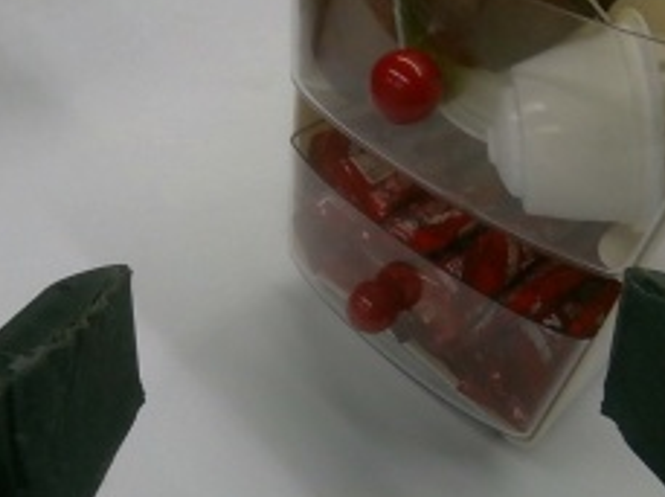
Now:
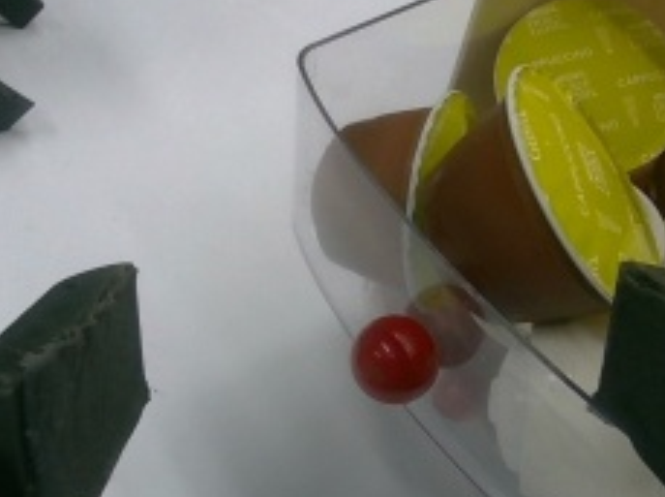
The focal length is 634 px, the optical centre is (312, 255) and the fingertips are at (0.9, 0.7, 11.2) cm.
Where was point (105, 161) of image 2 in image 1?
[39, 180]
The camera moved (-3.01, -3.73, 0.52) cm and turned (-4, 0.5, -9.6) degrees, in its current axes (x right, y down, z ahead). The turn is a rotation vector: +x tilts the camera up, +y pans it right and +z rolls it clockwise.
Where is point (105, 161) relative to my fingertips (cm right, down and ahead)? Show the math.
Match in image 1: (39, 180)
Lens distortion: small
Corrected for the turn = (39, 180) rotated by (4, -0.5, 9.6) degrees = (49, 89)
Parallax in y = 89 - 161 = -72 px
Pixels from centre = 89 - 255 = -166 px
Depth = (focal length * move down - pixels from centre * move ahead) / parallax = (634 * (-3.73) - (-166) * 0.52) / (-72) = (-2364.82 - (-86.32)) / (-72) = -2278.5 / (-72) = 31.6 cm
Right of the camera = (x - centre x) * depth / focal length = (105 - 312) * 31.6 / 634 = -10.3 cm
Down from the camera = (y - centre y) * depth / focal length = (161 - 255) * 31.6 / 634 = -4.7 cm
Offset = (right, down, depth) - fingertips = (-10.3, -4.7, 31.6) - (0.9, 0.7, 11.2) = (-11.2, -5.4, 20.4) cm
Would the fingertips close on that exact spot? no
